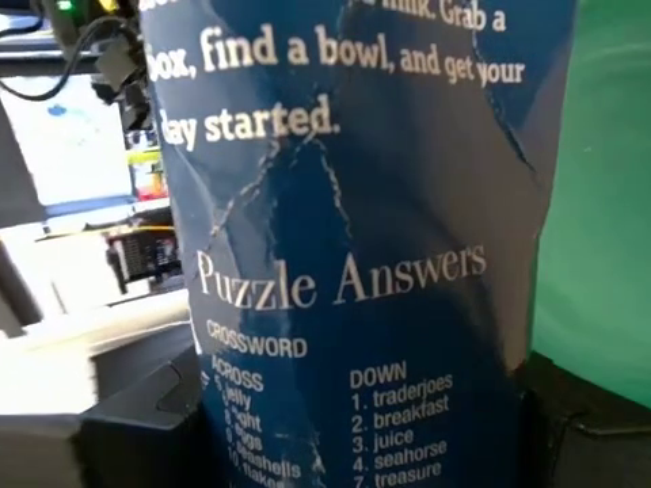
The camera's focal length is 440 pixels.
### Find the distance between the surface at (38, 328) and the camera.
around 370.1 centimetres

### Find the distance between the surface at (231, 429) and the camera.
around 6.0 centimetres

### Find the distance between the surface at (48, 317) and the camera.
around 368.8 centimetres

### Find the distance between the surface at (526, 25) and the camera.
around 6.3 centimetres

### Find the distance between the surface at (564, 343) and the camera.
around 33.5 centimetres

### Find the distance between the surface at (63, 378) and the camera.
around 399.6 centimetres

